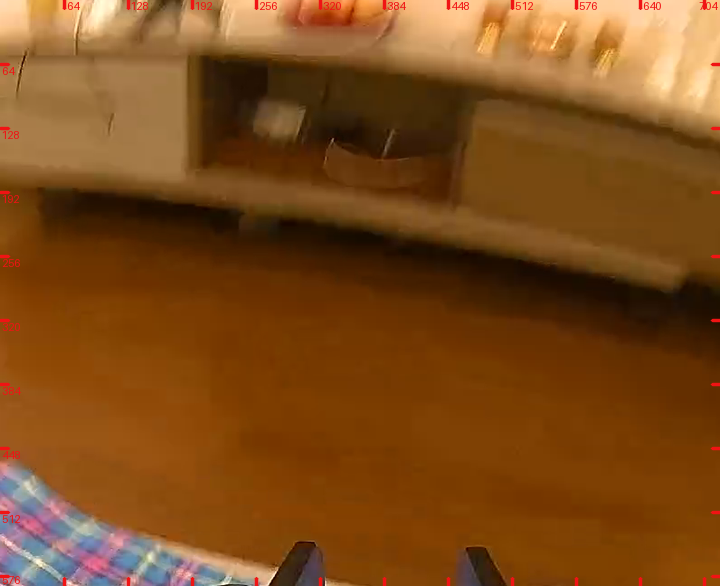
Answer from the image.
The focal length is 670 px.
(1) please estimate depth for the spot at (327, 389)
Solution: 968 mm.
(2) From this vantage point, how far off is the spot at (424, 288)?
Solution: It's about 1192 mm away.
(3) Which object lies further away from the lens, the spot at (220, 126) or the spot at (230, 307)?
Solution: Looks like the spot at (220, 126).
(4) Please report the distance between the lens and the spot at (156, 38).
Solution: The depth is 1183 mm.
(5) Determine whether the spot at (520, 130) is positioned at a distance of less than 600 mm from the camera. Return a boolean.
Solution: False
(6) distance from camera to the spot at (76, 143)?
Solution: Depth: 1345 mm.
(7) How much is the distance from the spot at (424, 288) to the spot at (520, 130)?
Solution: It comes to 333 mm.
